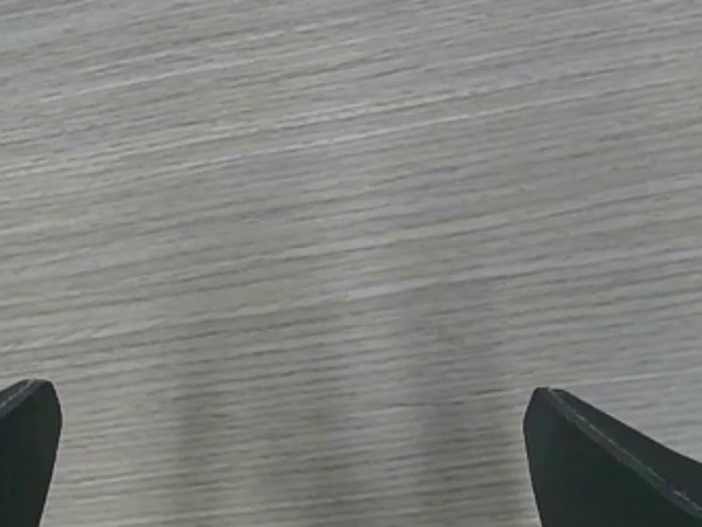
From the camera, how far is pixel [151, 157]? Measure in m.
0.238 meters
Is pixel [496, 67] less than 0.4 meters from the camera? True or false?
True
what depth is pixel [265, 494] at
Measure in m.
0.210 meters
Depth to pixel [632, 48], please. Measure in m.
0.227 meters
